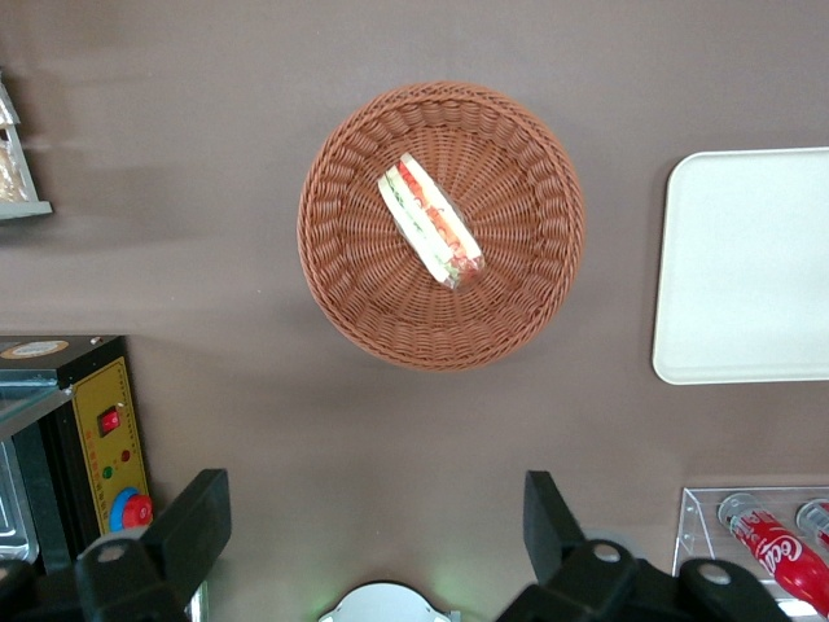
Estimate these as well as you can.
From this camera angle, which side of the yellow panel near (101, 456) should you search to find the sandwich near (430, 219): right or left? right
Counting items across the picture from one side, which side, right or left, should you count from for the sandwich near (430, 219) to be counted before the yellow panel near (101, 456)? right
